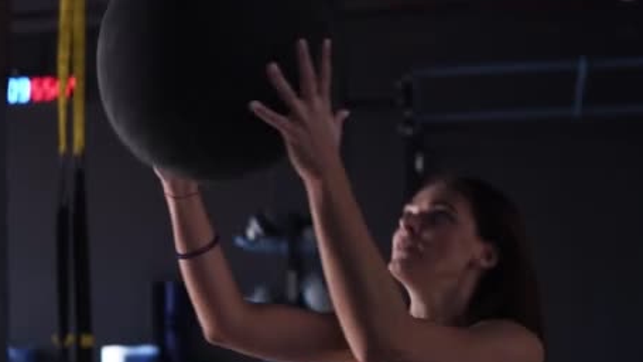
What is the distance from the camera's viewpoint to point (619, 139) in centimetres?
593

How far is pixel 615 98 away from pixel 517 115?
1428 millimetres

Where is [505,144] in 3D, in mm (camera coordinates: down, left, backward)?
(-191, -973, -6001)

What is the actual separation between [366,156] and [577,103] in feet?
5.48

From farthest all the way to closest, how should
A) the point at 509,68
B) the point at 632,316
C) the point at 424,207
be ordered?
the point at 632,316
the point at 509,68
the point at 424,207

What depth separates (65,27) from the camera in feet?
6.24

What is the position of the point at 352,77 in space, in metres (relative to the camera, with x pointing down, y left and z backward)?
(-0.57, -0.17, -6.18)

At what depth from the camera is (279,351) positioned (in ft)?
5.47

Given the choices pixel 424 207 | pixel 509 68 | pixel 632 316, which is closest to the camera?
pixel 424 207

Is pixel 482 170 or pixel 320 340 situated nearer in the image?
pixel 320 340

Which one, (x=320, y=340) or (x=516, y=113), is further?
(x=516, y=113)

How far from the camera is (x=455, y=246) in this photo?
1601mm

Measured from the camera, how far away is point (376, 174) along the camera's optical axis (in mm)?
6078

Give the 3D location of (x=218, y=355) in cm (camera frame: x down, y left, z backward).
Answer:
(96, 57, -626)

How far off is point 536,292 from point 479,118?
10.5ft

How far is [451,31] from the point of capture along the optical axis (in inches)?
240

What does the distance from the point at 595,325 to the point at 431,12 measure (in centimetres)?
188

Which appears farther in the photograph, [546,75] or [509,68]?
[546,75]

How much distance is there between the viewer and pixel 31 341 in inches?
256

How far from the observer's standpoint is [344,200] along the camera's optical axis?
1.15 m

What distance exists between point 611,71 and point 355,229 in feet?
16.6

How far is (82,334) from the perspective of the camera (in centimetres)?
183

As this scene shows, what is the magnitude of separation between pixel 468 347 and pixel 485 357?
4 cm
